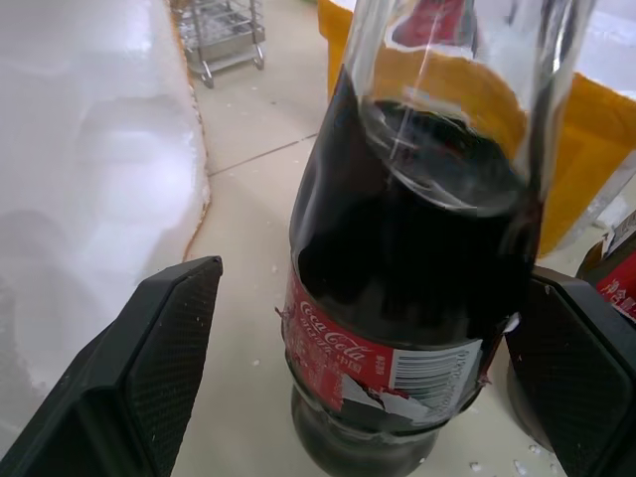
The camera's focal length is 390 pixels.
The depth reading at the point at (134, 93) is 7.2 inches.
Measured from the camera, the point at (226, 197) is 10.2 inches away.
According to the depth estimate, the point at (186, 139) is 8.7 inches from the camera.
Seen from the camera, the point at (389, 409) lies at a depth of 3.5 inches.
